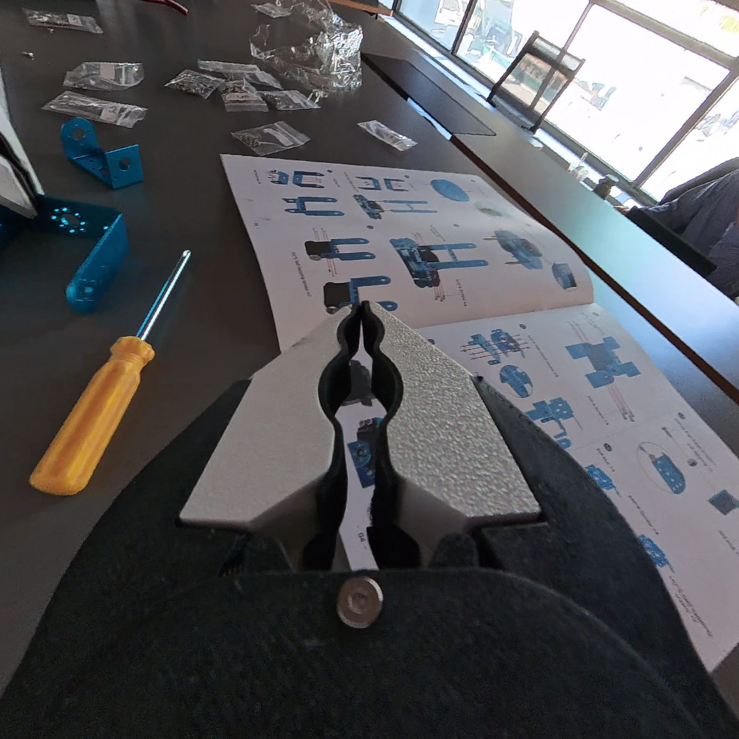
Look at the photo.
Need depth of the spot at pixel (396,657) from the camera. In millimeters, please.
The spot at pixel (396,657) sits about 48 mm away.
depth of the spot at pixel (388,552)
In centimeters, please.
Approximately 17.0 cm.
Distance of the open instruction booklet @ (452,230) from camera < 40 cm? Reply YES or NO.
YES
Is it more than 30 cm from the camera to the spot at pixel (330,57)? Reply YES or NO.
YES
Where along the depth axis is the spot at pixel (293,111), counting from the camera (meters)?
I'd estimate 0.385 m.
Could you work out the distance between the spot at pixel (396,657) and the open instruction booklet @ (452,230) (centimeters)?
Roughly 31.5 cm in a straight line.
